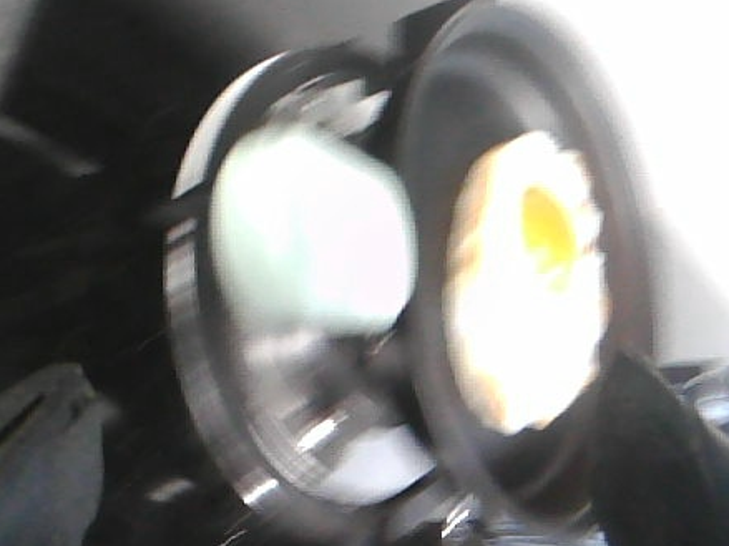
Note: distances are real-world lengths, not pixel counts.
distance pixel (490, 145) and pixel (503, 125)
Answer: 1.2 cm
distance pixel (75, 407) and pixel (580, 427)
Answer: 23.4 cm
distance pixel (351, 394) and pixel (454, 47)
Answer: 11.8 cm
